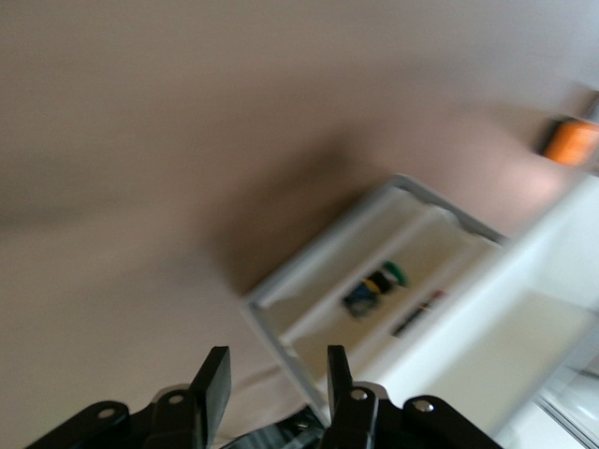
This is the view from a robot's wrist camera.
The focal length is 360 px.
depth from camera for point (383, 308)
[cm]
42.5cm, roughly.
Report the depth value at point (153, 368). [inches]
Looks like 17.6in.
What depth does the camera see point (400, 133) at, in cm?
Maybe 45.7cm.
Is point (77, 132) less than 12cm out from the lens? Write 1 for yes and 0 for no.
0
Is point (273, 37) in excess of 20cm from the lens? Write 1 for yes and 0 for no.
1
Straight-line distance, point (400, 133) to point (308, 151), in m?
Around 0.143m, point to point.
